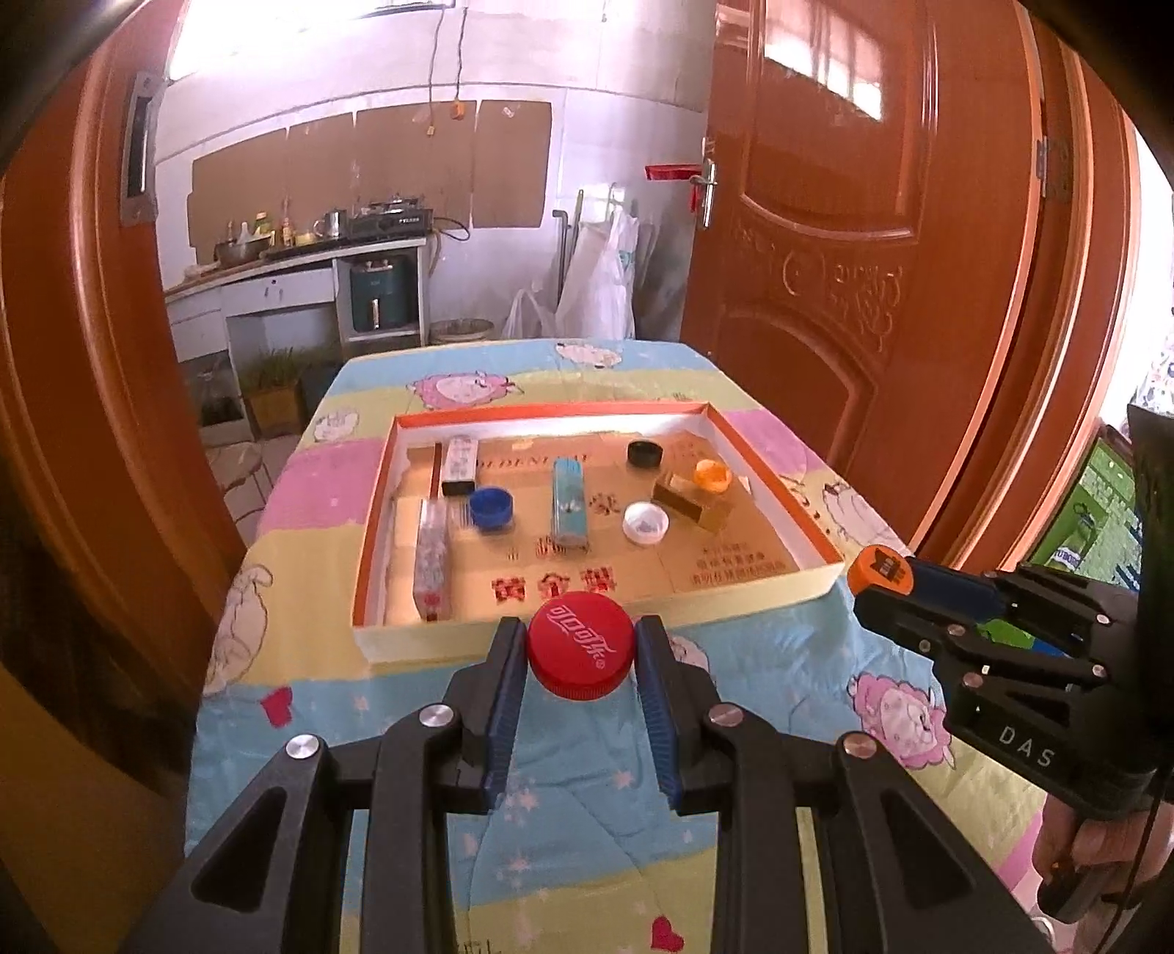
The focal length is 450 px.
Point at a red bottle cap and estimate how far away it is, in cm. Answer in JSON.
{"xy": [580, 644], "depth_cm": 11.5}
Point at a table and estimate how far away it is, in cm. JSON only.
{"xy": [308, 514], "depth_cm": 30.3}
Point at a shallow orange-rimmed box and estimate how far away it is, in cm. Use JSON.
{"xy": [777, 579], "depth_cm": 24.7}
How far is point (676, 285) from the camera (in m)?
1.517
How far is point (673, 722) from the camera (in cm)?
7.8
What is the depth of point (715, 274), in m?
0.949
